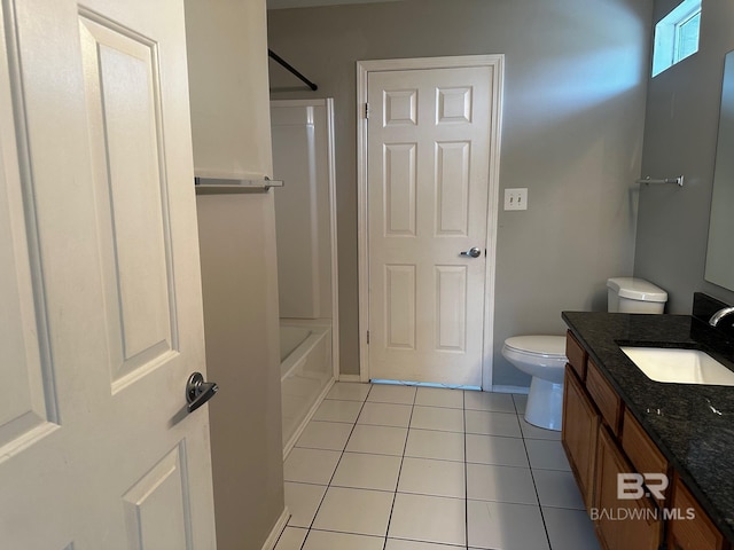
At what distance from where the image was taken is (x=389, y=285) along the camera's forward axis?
328 centimetres

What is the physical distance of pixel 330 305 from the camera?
133 inches

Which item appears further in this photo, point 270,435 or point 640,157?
point 640,157

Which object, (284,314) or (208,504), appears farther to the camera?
(284,314)

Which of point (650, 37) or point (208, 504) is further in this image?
point (650, 37)

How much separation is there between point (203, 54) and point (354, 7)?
2004 mm

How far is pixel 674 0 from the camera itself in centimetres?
246

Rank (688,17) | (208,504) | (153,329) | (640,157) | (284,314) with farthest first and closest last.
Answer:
1. (284,314)
2. (640,157)
3. (688,17)
4. (208,504)
5. (153,329)

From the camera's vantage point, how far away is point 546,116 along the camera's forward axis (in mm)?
2910

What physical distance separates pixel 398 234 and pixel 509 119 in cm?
96

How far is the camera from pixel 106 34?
0.78m

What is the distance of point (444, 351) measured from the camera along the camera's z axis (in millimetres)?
3277

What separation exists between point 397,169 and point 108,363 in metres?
2.54

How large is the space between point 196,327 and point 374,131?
90.9 inches

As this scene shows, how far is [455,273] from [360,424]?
1112mm

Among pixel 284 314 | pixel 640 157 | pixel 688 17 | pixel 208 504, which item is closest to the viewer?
pixel 208 504

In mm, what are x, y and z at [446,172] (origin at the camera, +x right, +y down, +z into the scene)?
(495, -637, 3068)

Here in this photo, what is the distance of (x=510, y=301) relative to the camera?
3.12 m

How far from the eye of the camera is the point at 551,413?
2734 mm

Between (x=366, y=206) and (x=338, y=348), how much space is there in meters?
1.00

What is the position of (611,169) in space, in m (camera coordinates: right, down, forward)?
(1.44, -0.62, 2.90)

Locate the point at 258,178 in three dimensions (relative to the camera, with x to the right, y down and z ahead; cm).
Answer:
(-36, -33, 166)

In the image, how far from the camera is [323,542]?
6.15 feet
